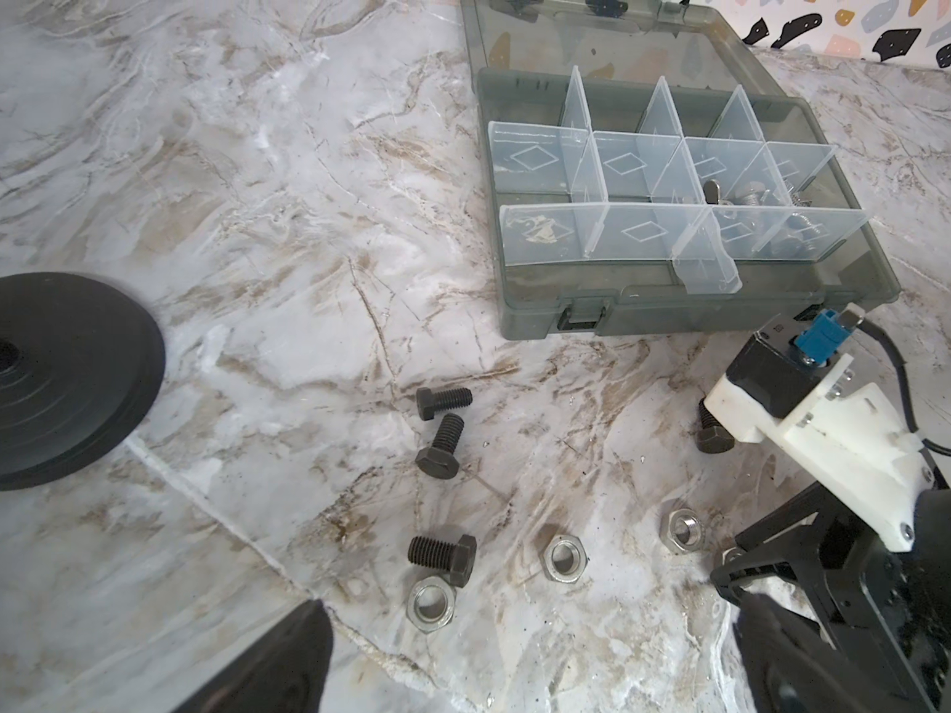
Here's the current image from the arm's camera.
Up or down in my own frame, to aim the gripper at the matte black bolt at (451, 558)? Down.
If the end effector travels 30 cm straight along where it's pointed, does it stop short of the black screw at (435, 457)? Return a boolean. False
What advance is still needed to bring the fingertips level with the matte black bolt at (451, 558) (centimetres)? Approx. 9.3 cm.
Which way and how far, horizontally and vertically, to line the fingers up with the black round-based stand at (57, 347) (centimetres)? Left: 25.3 cm, up: 0.6 cm.
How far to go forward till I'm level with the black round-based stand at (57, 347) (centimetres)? Approx. 14.1 cm.
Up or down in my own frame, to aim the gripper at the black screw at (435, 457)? Down.
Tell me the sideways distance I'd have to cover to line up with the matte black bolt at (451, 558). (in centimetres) Left: 4.4 cm.
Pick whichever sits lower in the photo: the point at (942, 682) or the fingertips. The point at (942, 682).
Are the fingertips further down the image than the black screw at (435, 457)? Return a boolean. True.
